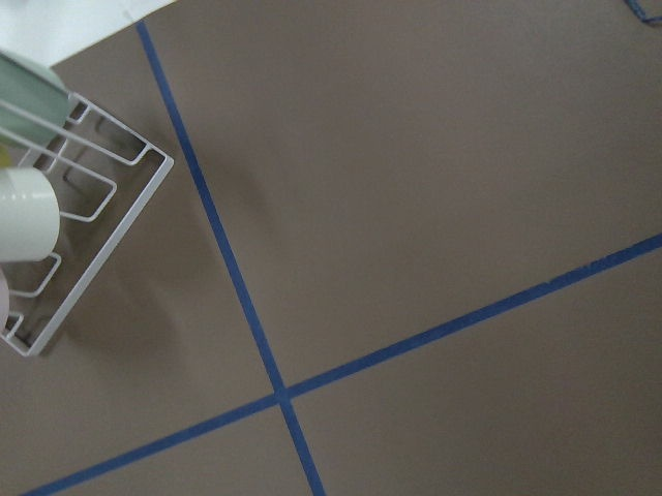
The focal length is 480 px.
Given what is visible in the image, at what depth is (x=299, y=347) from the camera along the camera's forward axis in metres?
0.408

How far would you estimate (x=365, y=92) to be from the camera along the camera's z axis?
16.92 inches

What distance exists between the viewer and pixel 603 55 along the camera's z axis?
1.301ft

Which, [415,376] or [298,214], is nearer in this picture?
[415,376]

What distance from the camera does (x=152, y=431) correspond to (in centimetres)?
42.0

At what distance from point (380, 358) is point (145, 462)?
0.225m

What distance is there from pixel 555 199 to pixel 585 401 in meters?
0.157

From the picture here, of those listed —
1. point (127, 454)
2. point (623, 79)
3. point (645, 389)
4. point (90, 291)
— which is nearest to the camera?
point (645, 389)

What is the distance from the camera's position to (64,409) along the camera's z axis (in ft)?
1.436

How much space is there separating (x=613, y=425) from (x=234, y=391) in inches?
11.78

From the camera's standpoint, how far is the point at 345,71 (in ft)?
1.430

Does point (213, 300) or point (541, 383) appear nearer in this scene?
point (541, 383)

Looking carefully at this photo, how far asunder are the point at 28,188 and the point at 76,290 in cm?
13.7

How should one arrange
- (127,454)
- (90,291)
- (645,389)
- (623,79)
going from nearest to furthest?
(645,389)
(623,79)
(127,454)
(90,291)

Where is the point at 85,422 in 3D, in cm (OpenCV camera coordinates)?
(-22.2, 15.5, 43.2)

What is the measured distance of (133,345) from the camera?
43.4 centimetres

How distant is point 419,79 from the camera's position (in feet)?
1.386

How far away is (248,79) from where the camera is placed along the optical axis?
45.3cm

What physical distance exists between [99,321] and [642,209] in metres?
0.472

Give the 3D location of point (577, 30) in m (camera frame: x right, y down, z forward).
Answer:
(0.207, -0.186, 0.404)

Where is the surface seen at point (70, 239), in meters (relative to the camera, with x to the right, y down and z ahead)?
(-0.250, -0.011, 0.460)

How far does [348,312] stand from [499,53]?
25.7 cm
